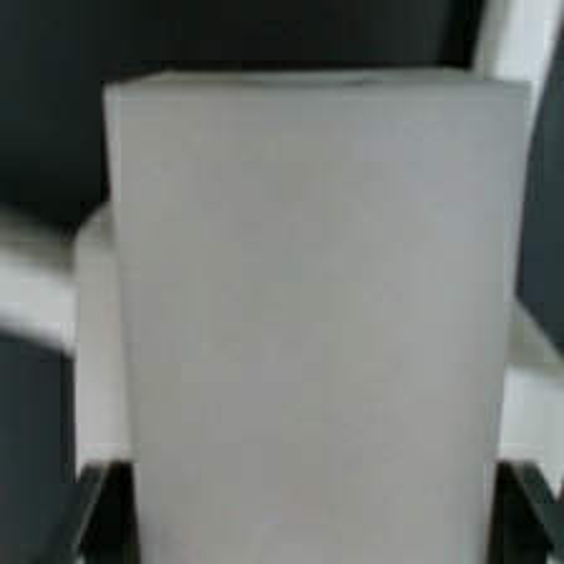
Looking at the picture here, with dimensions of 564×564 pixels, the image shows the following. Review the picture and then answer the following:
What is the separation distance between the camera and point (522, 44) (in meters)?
0.17

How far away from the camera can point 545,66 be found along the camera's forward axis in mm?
176
